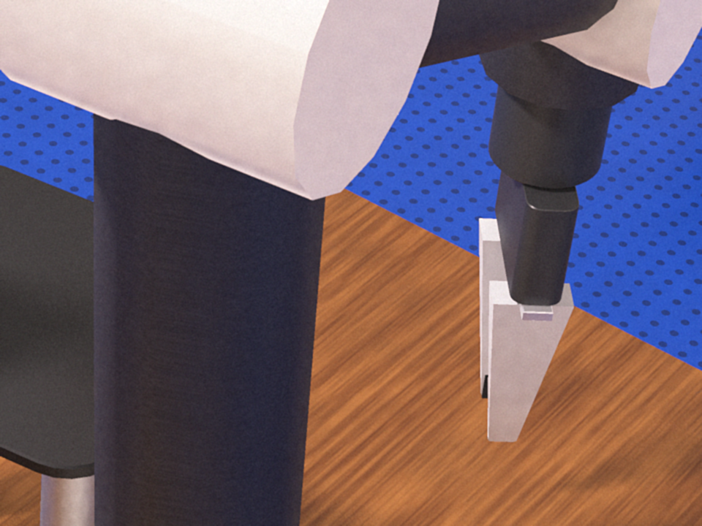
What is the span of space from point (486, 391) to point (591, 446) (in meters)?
0.134

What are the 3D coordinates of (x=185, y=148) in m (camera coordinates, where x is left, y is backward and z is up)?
(0.055, -0.820, 0.038)

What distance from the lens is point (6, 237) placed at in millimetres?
1239

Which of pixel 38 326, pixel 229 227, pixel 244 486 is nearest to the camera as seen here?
pixel 229 227

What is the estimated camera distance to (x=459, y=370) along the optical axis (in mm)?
1558

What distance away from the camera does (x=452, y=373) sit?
1555 mm

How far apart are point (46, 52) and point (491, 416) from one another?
0.608 metres

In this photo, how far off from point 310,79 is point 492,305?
0.549m

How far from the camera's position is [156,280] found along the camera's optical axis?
0.862 metres

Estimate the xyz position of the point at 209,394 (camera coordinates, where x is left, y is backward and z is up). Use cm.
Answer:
(5.1, -89.5, -4.8)

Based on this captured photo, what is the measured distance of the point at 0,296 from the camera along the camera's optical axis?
3.945 ft

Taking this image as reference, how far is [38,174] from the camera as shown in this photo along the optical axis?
3.022 meters

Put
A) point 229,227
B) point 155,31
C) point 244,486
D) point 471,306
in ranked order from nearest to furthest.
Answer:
1. point 155,31
2. point 229,227
3. point 244,486
4. point 471,306

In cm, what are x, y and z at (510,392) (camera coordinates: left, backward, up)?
(-8.7, -135.2, -7.1)

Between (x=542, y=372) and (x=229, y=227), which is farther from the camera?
(x=542, y=372)

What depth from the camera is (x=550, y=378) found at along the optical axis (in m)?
1.561

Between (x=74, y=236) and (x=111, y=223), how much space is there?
38.6cm

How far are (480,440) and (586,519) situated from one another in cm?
8.7

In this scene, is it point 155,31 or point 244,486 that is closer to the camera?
point 155,31

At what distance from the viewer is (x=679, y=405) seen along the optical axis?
155.4 cm

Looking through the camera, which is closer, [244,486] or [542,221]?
[244,486]

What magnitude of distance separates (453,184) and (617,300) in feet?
0.917

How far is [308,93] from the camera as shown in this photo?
30.33 inches
